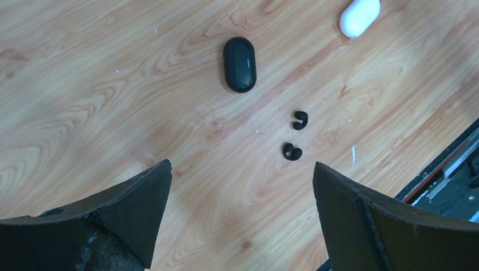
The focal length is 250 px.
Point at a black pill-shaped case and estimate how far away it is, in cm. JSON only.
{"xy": [238, 51], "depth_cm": 29.0}
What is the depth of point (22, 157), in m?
0.264
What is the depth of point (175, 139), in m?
0.305
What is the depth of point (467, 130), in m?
0.440
